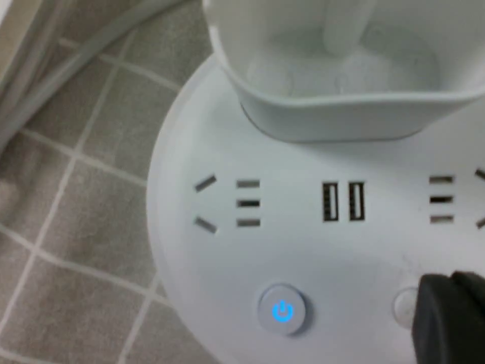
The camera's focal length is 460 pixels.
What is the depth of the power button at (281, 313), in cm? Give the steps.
Physical size ≈ 1.5 cm
Edges: (281, 284), (281, 334)
Size in pixels = 334 - 284 = 50 px
Distance from the camera = focal length * physical size / size in pixels = 460 * 1.5 / 50 = 13.8 cm
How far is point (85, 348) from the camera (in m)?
0.178
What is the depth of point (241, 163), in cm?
15.1
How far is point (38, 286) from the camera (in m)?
0.178
